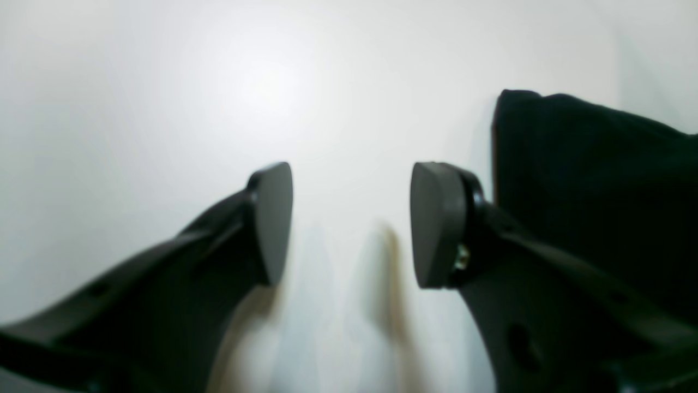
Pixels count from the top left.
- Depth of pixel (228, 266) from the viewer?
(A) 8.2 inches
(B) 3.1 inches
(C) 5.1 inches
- (B)
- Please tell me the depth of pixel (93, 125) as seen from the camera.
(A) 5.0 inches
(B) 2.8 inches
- (A)
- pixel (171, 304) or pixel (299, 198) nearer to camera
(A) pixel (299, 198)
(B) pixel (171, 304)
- (B)
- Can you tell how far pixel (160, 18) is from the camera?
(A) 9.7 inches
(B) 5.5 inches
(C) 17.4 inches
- (B)
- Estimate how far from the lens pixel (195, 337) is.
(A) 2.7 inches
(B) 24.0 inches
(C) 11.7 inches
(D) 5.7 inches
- (A)
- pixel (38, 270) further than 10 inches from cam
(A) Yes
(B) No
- (B)
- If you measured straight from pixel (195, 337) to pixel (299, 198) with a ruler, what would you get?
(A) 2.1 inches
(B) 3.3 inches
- (B)
